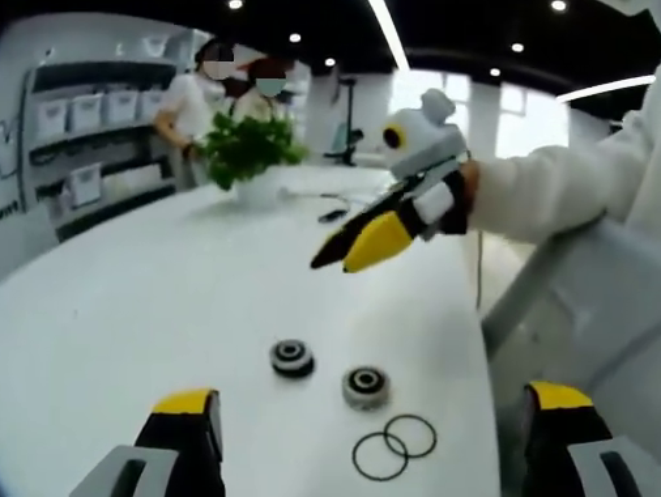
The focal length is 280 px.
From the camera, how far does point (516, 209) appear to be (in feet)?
0.75

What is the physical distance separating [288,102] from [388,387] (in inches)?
176.23

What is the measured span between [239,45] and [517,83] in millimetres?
4598

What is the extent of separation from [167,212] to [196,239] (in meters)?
0.38

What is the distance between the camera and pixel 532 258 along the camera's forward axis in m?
0.27

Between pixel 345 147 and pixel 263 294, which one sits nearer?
pixel 263 294

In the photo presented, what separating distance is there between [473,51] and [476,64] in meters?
0.35

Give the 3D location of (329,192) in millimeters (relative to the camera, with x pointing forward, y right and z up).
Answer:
(1042, -5, 211)

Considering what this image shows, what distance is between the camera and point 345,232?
0.24 metres

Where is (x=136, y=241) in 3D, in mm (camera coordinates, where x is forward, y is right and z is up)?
(606, -518, 26)

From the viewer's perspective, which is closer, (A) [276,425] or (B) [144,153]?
(A) [276,425]

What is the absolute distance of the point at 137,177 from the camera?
199.7 centimetres

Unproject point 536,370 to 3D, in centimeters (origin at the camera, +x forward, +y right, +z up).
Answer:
(21.4, 21.6, -13.0)

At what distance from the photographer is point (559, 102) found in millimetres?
3232

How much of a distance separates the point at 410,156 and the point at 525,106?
529.5cm

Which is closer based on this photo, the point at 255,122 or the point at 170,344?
the point at 170,344

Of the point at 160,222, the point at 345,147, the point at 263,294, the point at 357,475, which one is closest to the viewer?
the point at 357,475

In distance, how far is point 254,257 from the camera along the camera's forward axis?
50.4cm

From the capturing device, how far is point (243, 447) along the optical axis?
172 millimetres

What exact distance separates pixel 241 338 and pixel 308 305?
0.10 m

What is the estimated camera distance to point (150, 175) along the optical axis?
83.71 inches

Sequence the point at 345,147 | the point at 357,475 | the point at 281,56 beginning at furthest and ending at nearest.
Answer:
the point at 281,56 → the point at 345,147 → the point at 357,475

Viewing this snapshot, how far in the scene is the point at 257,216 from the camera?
29.71 inches
